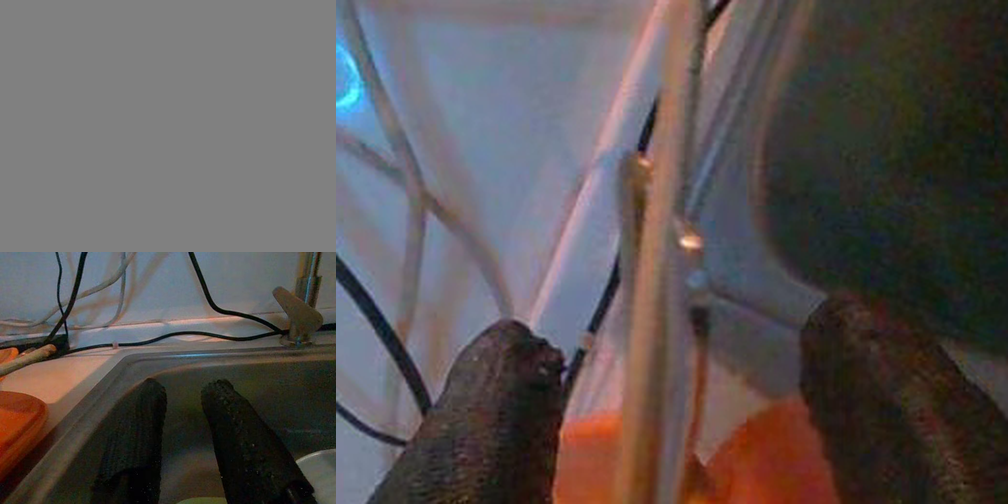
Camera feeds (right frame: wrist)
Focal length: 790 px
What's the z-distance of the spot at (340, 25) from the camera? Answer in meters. It's about 0.373 m away.
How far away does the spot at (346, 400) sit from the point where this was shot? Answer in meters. Maybe 0.386 m.
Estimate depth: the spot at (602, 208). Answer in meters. I'd say 0.421 m.
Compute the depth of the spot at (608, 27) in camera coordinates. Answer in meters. Its depth is about 0.416 m.
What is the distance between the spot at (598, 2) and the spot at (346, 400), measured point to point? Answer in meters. 0.241 m
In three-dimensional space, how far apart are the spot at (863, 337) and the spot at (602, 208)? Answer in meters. ~0.340 m
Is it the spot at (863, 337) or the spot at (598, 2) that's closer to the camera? The spot at (863, 337) is nearer the lens.
